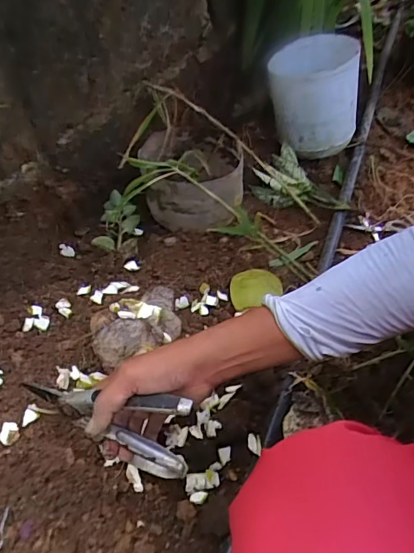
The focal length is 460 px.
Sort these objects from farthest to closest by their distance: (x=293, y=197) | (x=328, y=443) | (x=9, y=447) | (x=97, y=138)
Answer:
(x=293, y=197)
(x=97, y=138)
(x=9, y=447)
(x=328, y=443)

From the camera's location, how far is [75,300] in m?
0.660

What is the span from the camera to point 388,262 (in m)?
0.387

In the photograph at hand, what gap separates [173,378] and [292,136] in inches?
23.65

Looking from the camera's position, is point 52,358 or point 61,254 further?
point 61,254

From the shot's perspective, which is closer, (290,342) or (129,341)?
(290,342)

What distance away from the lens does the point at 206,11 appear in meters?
0.821

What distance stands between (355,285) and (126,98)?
52.7 cm

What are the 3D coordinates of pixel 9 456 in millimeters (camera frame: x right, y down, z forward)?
(-207, 188, 480)

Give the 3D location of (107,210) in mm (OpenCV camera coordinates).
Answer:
(-165, -109, 762)

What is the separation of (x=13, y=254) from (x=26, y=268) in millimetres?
35

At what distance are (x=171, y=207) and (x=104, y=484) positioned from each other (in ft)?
1.352

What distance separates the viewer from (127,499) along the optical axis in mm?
516

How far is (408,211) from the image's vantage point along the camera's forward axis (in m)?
0.871

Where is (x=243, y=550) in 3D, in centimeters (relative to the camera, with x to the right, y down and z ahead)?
(1.6, 12.0, 20.2)

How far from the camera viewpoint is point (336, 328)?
39.5 centimetres

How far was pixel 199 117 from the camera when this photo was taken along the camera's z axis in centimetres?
79.0

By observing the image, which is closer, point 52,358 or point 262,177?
point 52,358

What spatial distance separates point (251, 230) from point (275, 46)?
54.3 cm

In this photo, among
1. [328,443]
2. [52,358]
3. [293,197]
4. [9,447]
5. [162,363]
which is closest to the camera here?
[328,443]

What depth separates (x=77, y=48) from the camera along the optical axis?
0.606m

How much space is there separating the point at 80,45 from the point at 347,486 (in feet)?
2.010

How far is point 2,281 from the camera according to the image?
2.232ft
